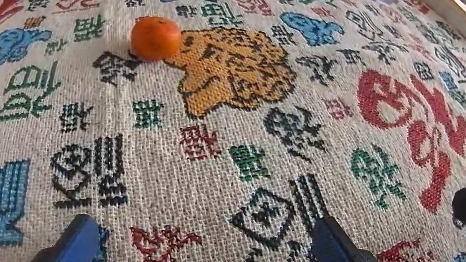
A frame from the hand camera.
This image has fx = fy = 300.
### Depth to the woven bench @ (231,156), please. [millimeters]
152 mm

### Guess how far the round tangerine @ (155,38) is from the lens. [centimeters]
18.1 cm

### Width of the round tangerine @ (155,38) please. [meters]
0.035 m

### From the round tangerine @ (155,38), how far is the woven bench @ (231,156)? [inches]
3.6 in

